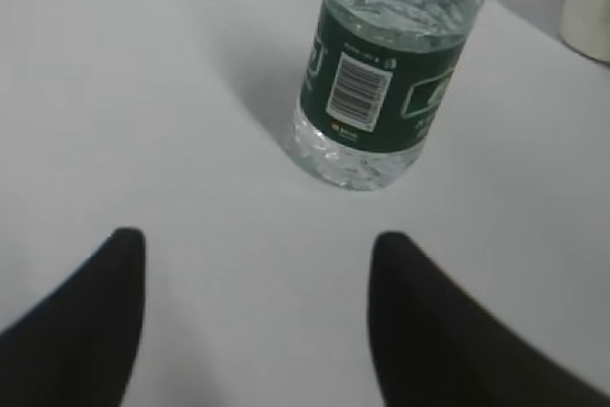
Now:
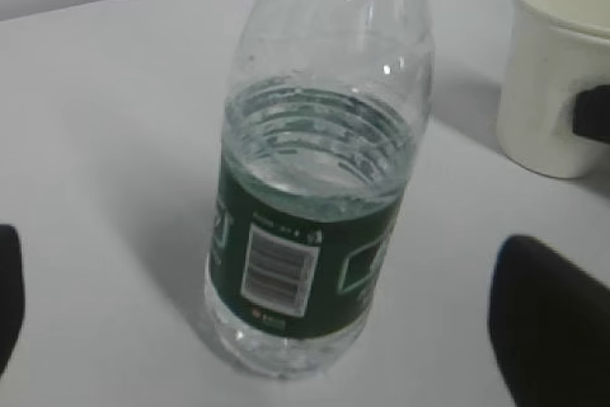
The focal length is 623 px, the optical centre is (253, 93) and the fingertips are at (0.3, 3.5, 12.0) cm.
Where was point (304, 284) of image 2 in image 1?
[376, 103]
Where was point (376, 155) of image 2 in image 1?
[446, 4]
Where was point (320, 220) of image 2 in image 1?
[396, 49]
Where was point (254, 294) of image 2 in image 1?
[336, 111]
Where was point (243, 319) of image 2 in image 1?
[324, 133]
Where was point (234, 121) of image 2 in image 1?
out of view
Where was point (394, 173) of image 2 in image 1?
[459, 20]
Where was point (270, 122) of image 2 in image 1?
out of view
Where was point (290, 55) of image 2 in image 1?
out of view
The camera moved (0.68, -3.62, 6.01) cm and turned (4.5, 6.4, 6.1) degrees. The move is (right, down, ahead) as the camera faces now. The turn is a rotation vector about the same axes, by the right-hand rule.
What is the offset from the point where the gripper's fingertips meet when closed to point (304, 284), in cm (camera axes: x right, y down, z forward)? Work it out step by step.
Match in image 1: (376, 103)
Lens distortion: small
With the camera's turn undone = (376, 103) rotated by (-4.5, -6.4, -6.1) degrees = (308, 142)
Shift in y = 142 − 284 = -142 px
Pixels from centre = 142 − 93 = 49 px
Depth = (focal length × move down − pixels from centre × move ahead) / shift = (623 × (-3.62) − 49 × 6.01) / (-142) = (-2255.26 − 294.49) / (-142) = -2549.75 / (-142) = 18.0 cm
Right of the camera = (x − centre x) × depth / focal length = (304 − 253) × 18.0 / 623 = 1.5 cm
Down from the camera = (y − centre y) × depth / focal length = (284 − 93) × 18.0 / 623 = 5.5 cm
Offset = (right, down, depth) − fingertips = (1.5, 5.5, 18.0) − (0.3, 3.5, 12.0) = (1.2, 2.0, 6.0) cm
Between the fingers? no
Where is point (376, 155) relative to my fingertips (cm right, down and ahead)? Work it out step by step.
Match in image 1: (446, 4)
Lens distortion: small
With the camera's turn undone = (446, 4) rotated by (-4.5, -6.4, -6.1) degrees = (363, 40)
Shift in y = 40 − 155 = -115 px
Pixels from centre = 40 − 93 = -53 px
Depth = (focal length × move down − pixels from centre × move ahead) / shift = (623 × (-3.62) − (-53) × 6.01) / (-115) = (-2255.26 − (-318.53)) / (-115) = -1936.73 / (-115) = 16.8 cm
Right of the camera = (x − centre x) × depth / focal length = (376 − 253) × 16.8 / 623 = 3.3 cm
Down from the camera = (y − centre y) × depth / focal length = (155 − 93) × 16.8 / 623 = 1.7 cm
Offset = (right, down, depth) − fingertips = (3.3, 1.7, 16.8) − (0.3, 3.5, 12.0) = (3.0, -1.8, 4.8) cm
Between the fingers? no
